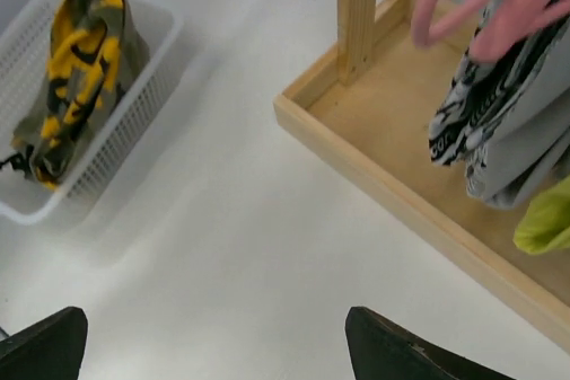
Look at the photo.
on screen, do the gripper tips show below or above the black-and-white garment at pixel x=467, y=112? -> below
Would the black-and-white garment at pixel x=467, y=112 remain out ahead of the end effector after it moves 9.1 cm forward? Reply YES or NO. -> YES
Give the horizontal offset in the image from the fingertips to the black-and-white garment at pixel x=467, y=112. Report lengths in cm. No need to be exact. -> right by 19 cm
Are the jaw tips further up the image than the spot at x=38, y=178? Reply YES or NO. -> NO
